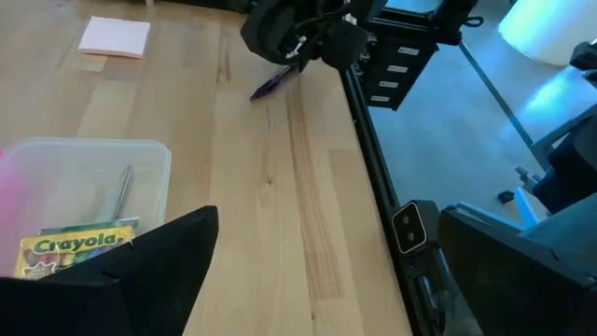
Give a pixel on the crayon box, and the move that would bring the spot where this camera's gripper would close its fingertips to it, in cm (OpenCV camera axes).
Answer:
[75,251], offset (-17.6, 4.0, 11.0)

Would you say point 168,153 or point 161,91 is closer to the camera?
point 168,153

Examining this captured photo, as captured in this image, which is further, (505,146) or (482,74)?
(482,74)

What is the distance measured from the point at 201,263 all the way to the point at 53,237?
0.656 ft

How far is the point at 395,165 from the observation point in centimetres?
138.3

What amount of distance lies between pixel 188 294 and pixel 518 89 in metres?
2.580

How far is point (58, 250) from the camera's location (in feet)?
0.714

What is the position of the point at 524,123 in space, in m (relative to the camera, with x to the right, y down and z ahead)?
(1.374, -0.294, 1.838)

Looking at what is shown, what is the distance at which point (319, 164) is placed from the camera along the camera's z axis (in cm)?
37.2

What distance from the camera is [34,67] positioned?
0.361 meters

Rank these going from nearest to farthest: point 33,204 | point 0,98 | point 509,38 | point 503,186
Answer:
1. point 33,204
2. point 0,98
3. point 503,186
4. point 509,38

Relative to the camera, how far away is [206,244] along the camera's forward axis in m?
0.098

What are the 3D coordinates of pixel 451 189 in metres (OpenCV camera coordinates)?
(0.688, 0.080, 1.381)

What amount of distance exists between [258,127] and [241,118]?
0.027m

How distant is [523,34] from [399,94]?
8.243 feet

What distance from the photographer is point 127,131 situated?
339mm

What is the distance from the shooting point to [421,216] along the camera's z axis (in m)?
0.290

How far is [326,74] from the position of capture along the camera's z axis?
482 mm
